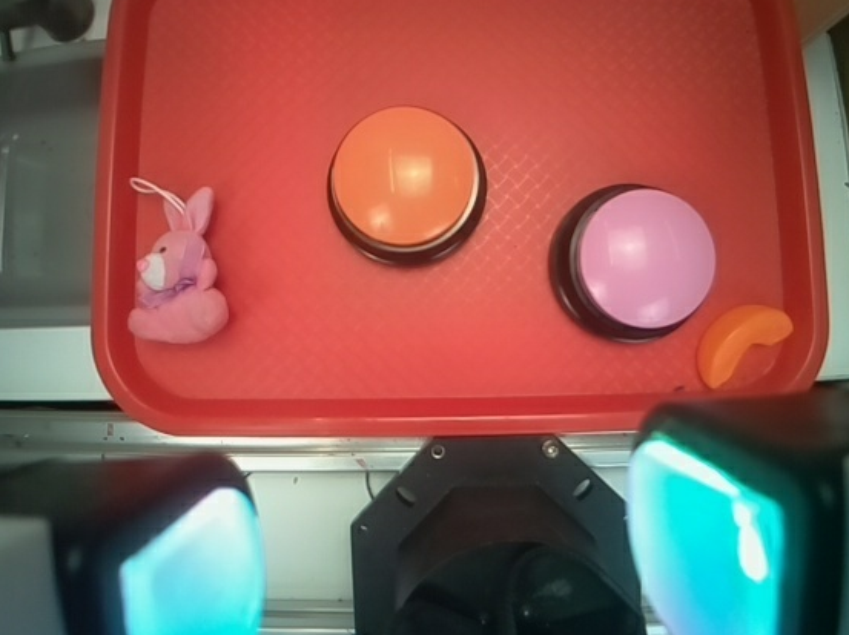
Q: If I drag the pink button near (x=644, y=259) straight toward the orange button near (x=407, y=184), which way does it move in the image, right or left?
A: Left
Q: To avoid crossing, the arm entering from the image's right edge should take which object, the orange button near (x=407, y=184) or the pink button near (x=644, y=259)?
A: The pink button
